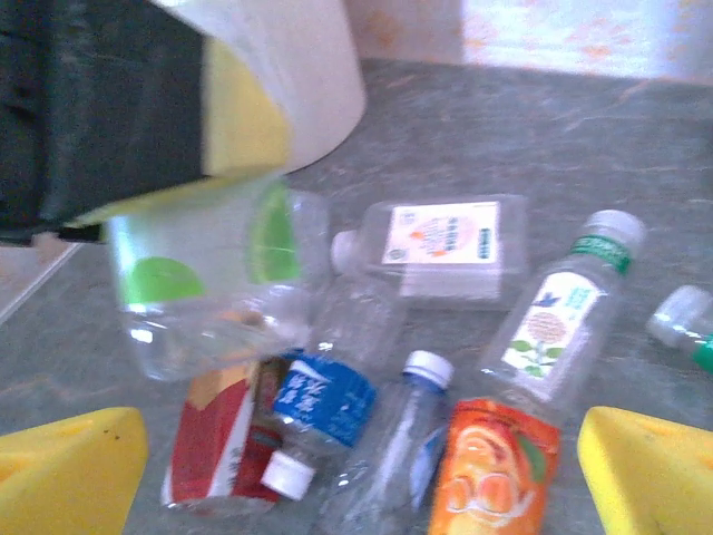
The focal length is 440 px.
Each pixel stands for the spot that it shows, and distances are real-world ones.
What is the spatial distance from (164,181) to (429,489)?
264 millimetres

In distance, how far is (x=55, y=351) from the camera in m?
0.480

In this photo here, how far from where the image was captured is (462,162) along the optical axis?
0.461 meters

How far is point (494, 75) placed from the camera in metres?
0.530

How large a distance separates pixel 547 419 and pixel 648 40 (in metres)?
0.400

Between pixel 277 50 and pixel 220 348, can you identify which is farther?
pixel 277 50

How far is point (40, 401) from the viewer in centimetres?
44.3

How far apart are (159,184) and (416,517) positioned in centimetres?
26.3

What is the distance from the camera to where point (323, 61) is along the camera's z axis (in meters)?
0.463

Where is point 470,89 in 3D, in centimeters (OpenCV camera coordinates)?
(13.4, -21.2, 52.8)

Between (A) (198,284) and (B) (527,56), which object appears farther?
(B) (527,56)

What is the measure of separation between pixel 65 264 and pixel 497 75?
23.85 inches

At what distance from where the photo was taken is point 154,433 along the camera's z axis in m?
0.382

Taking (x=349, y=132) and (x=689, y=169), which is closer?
(x=689, y=169)

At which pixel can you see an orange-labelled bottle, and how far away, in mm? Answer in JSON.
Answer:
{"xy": [490, 468], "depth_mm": 234}

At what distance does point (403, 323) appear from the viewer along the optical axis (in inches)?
13.84

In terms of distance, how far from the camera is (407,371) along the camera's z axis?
1.000 feet

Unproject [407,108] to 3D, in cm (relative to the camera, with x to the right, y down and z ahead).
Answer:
(5.8, -19.4, 54.3)
